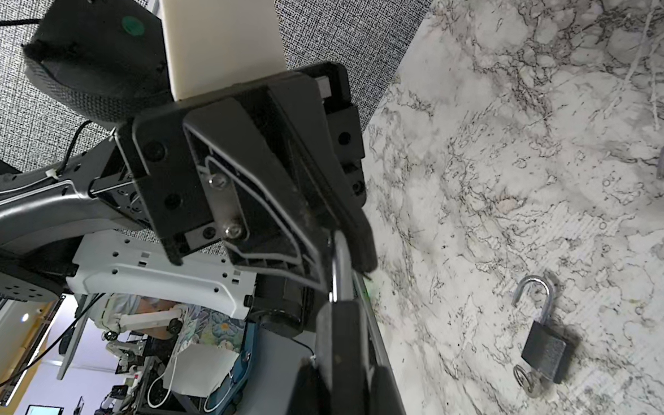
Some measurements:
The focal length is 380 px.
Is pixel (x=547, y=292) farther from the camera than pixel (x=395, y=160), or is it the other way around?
pixel (x=395, y=160)

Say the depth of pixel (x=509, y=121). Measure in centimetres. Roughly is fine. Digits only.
38

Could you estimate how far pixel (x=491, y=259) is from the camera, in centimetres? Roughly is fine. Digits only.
35

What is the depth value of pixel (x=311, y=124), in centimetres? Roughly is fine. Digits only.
13

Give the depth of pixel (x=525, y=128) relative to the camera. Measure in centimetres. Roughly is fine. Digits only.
35

